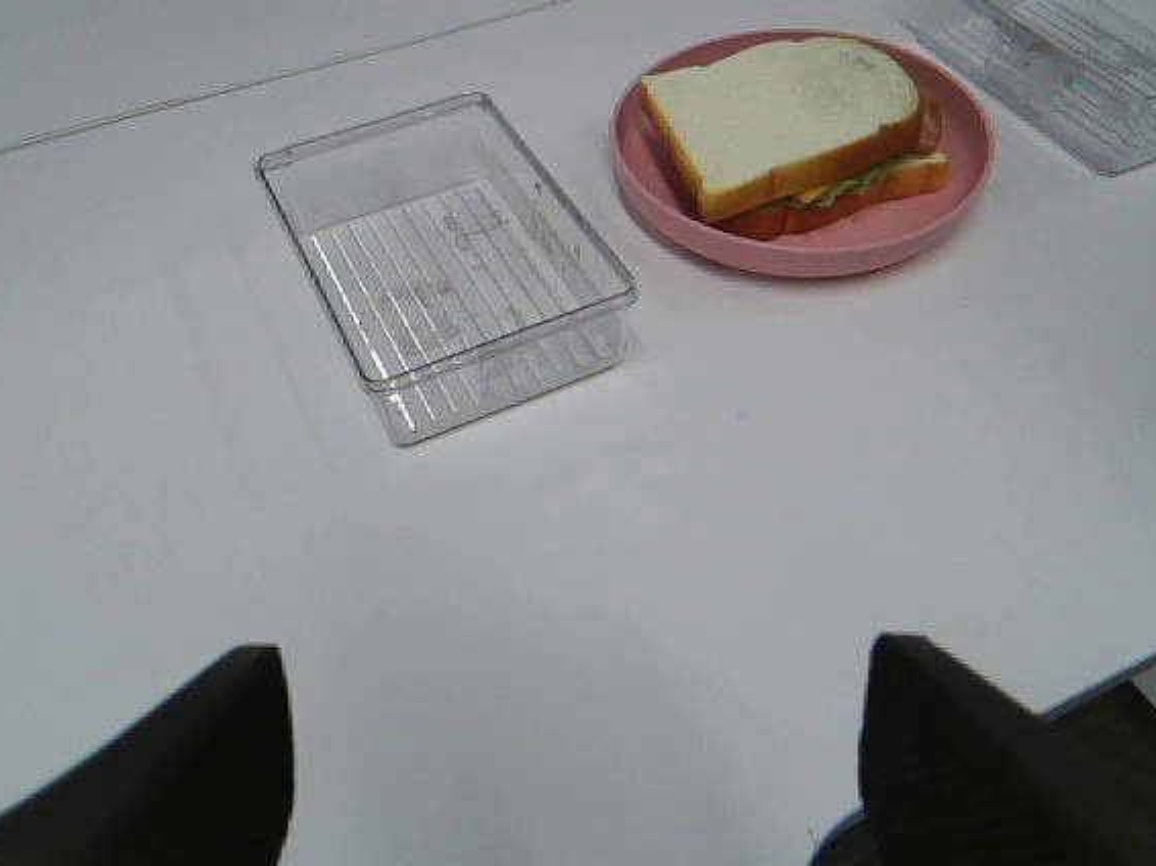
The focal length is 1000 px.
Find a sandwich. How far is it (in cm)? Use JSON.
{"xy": [787, 133], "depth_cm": 52.8}
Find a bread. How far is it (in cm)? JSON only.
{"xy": [918, 174], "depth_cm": 55.2}
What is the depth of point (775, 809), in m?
0.354
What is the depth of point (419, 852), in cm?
34.9
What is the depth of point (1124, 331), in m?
0.498
